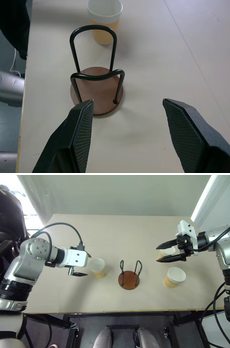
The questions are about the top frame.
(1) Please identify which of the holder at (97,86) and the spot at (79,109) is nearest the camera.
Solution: The closer one is the spot at (79,109).
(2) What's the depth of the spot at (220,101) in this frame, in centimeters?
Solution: Estimated at 31.4 centimeters.
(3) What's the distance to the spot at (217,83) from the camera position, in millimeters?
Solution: It's roughly 334 millimeters from the lens.
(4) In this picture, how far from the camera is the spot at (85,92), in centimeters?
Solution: Roughly 27.7 centimeters from the viewpoint.
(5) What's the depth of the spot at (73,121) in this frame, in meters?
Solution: Roughly 0.071 meters.
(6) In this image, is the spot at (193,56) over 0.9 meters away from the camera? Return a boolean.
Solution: False
